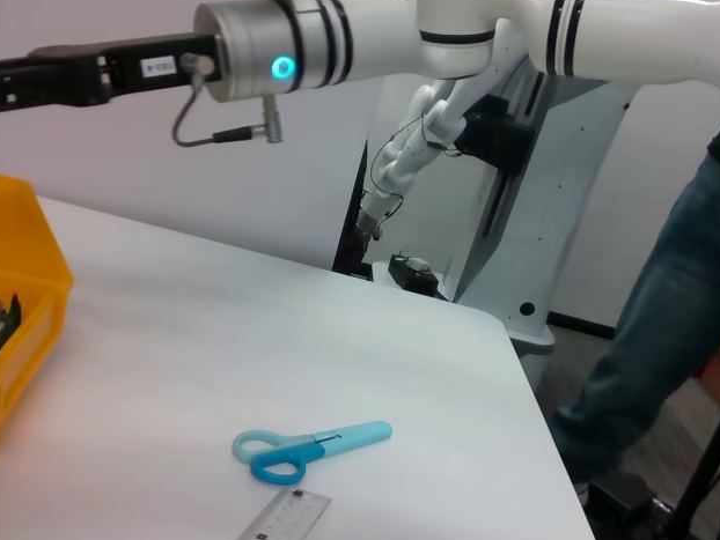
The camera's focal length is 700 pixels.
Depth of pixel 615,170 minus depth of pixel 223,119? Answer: 206.7 cm
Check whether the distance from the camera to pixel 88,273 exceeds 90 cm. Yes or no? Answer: no
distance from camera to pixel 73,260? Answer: 63.3 cm
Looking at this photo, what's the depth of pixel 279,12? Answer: 46.3 cm
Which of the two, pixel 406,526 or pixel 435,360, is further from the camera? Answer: pixel 435,360
